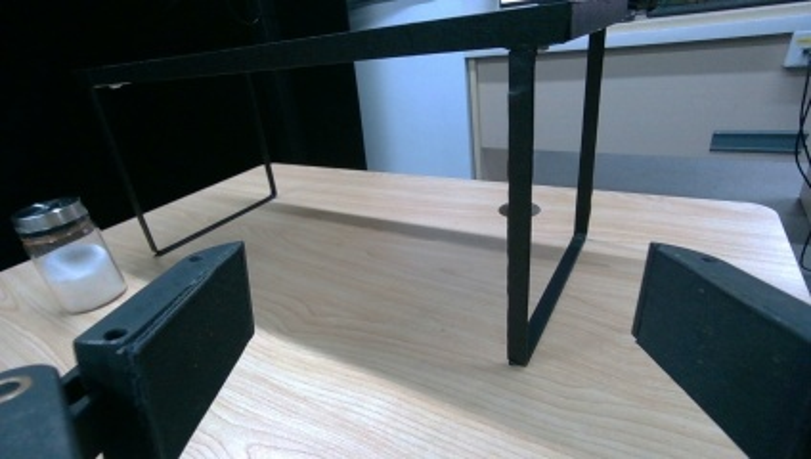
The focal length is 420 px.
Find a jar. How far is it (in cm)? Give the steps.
Position in the image: (71, 255)
Endpoints: (42, 202), (98, 307)
Span in pixels = √((98 - 42)² + (307 - 202)²) = 119 px
Real span ≈ 10.7 cm
Distance from the camera = focal length × real span / span in pixels = 420 × 10.7 / 119 = 37.8 cm
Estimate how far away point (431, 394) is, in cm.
27.2
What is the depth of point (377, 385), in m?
0.282
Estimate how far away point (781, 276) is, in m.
0.334
